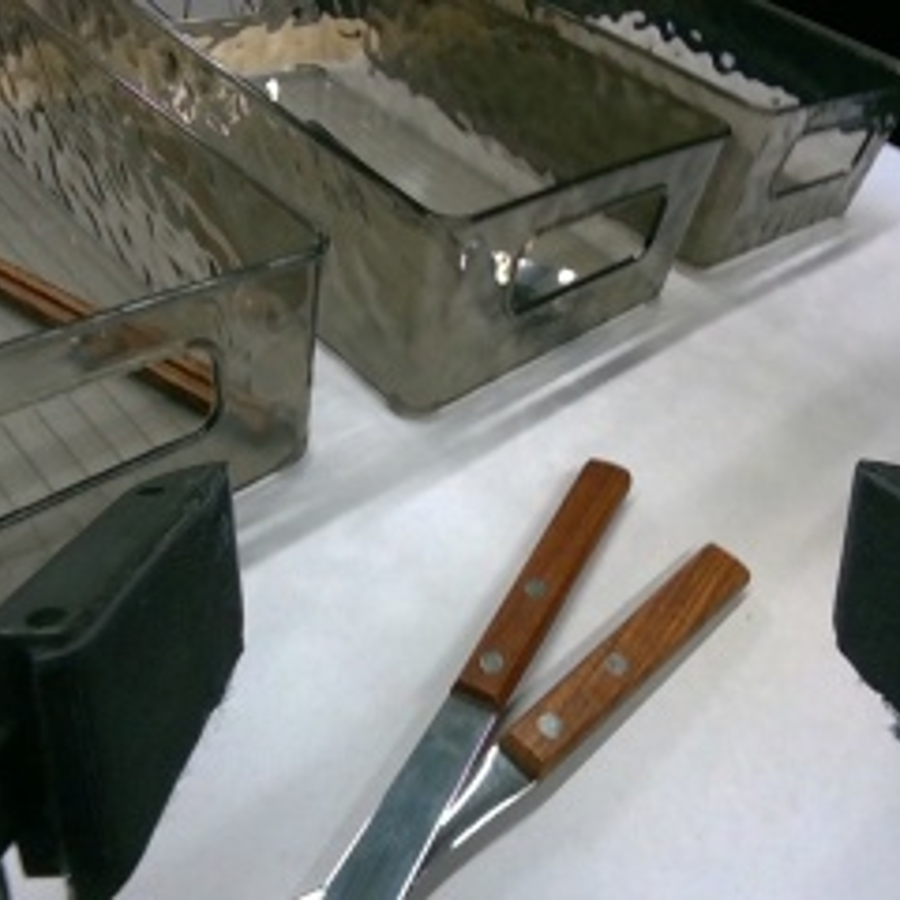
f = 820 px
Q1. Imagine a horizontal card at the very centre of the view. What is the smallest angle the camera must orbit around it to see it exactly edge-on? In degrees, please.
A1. 44°

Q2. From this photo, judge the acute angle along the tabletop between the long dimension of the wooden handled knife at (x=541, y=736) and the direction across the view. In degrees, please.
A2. 43°

